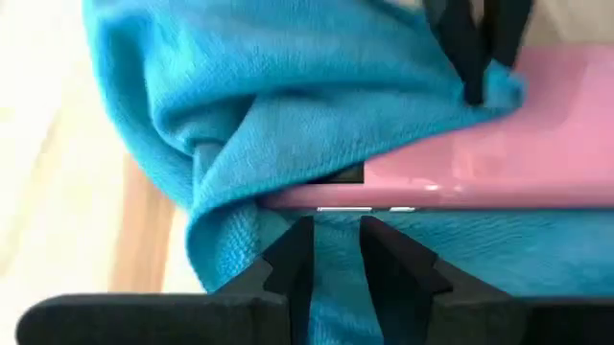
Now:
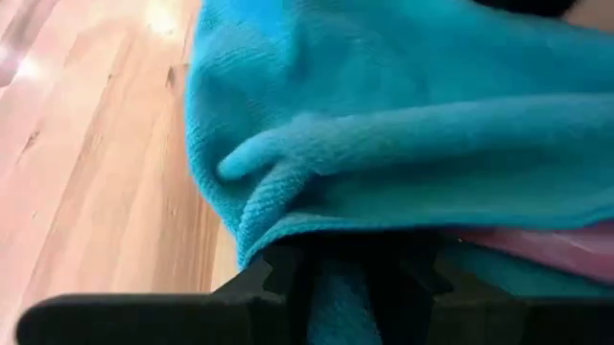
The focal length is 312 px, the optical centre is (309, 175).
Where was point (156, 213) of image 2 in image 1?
[114, 215]
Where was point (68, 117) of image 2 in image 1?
[26, 118]
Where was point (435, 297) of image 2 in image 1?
on the gripper
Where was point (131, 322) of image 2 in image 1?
on the gripper
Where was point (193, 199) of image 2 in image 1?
[150, 203]
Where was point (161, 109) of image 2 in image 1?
hidden
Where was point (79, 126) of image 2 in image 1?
[37, 129]
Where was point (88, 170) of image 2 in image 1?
[47, 172]
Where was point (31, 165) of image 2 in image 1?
out of view
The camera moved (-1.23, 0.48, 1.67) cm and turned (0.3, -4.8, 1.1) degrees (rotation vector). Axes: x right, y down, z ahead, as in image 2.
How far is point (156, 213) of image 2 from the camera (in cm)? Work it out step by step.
Match in image 1: (114, 215)
Lens distortion: small
With the camera's turn undone = (114, 215) rotated by (-0.3, 4.8, -1.1) degrees = (149, 218)
Shift in x = 149 − 156 = -7 px, too small to triangulate
Depth ≈ 14.2 cm
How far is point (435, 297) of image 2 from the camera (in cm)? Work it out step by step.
Match in image 1: it moves with the camera, so can't triangulate
Depth ≈ 5.6 cm
